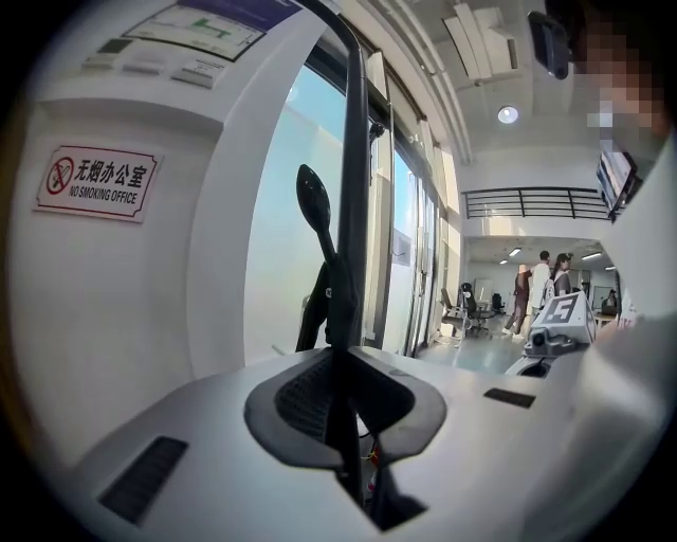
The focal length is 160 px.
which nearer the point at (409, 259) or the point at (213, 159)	point at (213, 159)
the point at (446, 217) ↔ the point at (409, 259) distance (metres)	2.31
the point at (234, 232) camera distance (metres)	0.23
